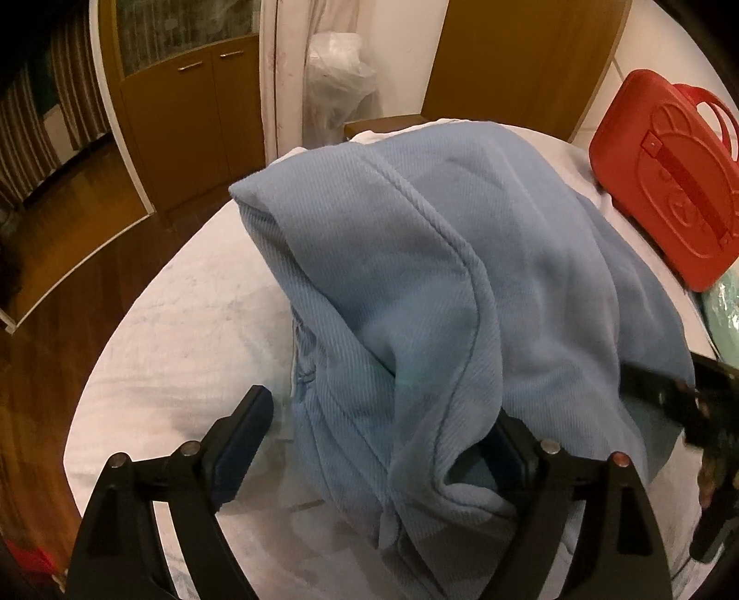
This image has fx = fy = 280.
Query: In the actual world, the bench located at [185, 323] is how far from the cabinet located at [194, 116]? Tell me briefly.
Result: Just about 127.5 centimeters.
Query: Looking at this photo, what's the depth of the cabinet located at [194, 116]? Tell me briefly.
Result: Looks like 84.0 centimeters.
Query: I'd like the distance from the camera to the spot at [577, 352]. Answer in a sentence.
Result: It's roughly 11.8 centimeters from the lens.
Query: In this picture, how far from the camera is the spot at [389, 109]? Tell me briefly.
Result: About 99.7 centimeters.
Query: Range to the spot at [593, 190]? Tell me briefly.
Result: Looks like 27.9 centimeters.
Query: The spot at [169, 185] or the spot at [145, 335]: which one is farther away from the camera? Tell me briefly.
Result: The spot at [169, 185].
